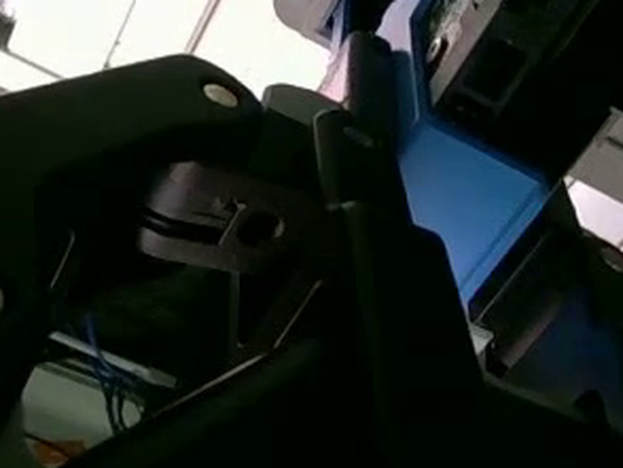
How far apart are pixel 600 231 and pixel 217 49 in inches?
6.22

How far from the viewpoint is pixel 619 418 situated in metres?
0.088

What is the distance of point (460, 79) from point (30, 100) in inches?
2.35

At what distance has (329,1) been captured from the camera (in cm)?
25.7

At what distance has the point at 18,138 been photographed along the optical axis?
0.089 m

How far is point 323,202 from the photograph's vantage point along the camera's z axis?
0.107 metres

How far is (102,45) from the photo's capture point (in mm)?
288

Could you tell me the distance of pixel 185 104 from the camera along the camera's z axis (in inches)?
4.12

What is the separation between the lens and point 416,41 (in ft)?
0.471

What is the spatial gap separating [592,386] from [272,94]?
0.064 metres

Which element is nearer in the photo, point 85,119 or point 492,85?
point 85,119

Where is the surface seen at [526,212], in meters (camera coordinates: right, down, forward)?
(0.033, -0.003, 0.126)

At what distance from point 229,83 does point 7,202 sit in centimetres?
4.1

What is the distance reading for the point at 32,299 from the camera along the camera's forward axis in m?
0.072

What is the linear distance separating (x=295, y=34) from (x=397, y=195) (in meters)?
0.185

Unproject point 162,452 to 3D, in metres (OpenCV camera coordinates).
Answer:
(-0.012, 0.017, 0.070)

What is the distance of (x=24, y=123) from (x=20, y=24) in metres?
0.214

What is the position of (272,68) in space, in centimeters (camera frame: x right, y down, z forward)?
(-1.3, -5.7, 28.7)

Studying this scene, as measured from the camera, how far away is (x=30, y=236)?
78mm
